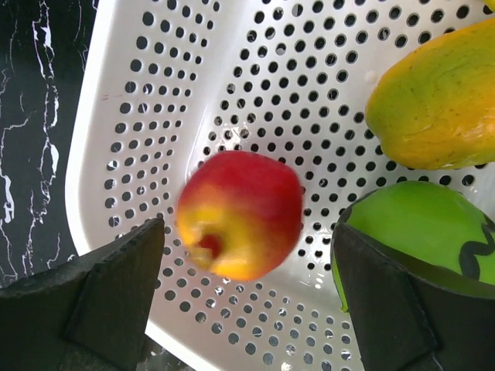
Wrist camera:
Query: What's the camera depth reading for the red fruit, in centimetres?
Result: The camera is 15.5 cm from the red fruit.
Query: How far is the red fruit laterally from where the fingertips are, in centimetres?
Result: I'd say 0.4 cm left.
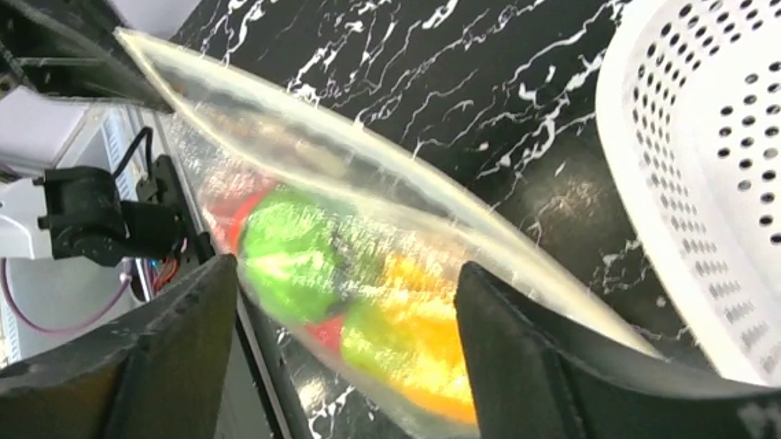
Query: What's the camera depth reading for the white basket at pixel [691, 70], in centimetres?
Result: The camera is 30.2 cm from the white basket.
Query: How far is the white basket laterally from where the fingertips are, in centimetres?
Result: I'd say 19.8 cm right.
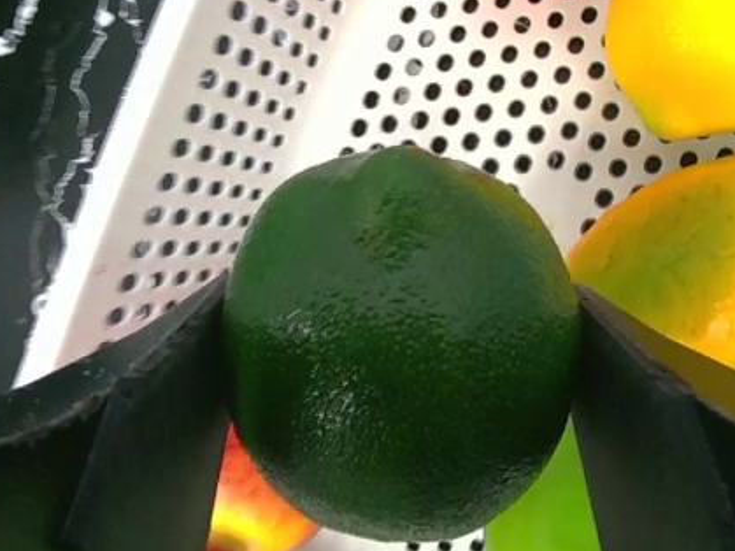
Query: What's the camera depth reading for the white basket at pixel [321, 30], in centimetres?
Result: The camera is 25.1 cm from the white basket at pixel [321, 30].
Query: How far is the white basket at pixel [321, 30] laterally from where the fingertips are, in centimetres?
Result: I'd say 2.9 cm left.
